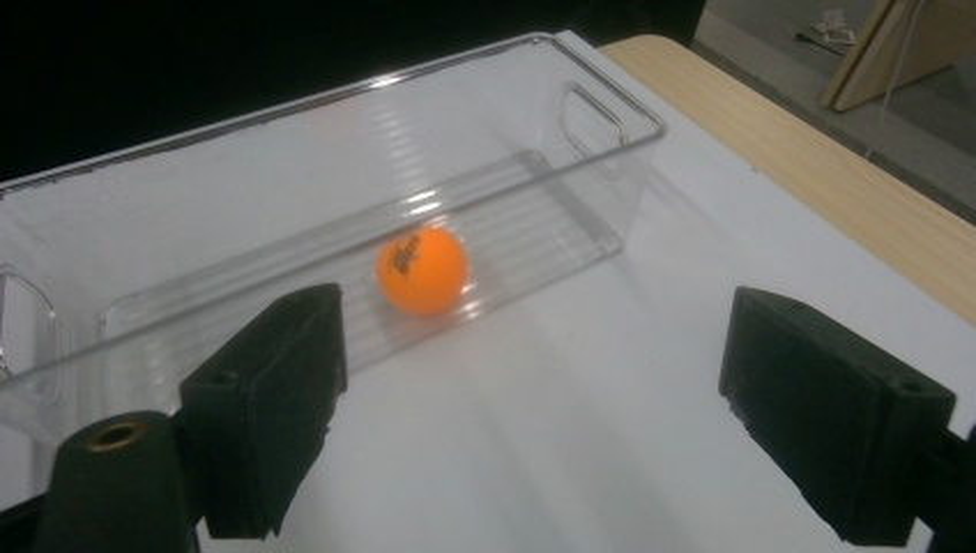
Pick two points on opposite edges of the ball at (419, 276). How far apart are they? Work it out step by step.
Physical span ≈ 3.8 cm
Edges: (383, 295), (465, 254)
Span in pixels = √((465 - 383)² + (295 - 254)²) = 92 px
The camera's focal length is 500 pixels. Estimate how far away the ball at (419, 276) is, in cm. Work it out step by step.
Depth = focal length · physical span / span in pixels = 500 · 3.8 / 92 = 20.7 cm
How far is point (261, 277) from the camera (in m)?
0.251
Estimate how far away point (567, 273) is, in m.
0.252
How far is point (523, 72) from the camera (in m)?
0.263
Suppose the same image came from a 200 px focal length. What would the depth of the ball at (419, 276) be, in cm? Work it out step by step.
Depth = focal length · physical span / span in pixels = 200 · 3.8 / 92 = 8.3 cm
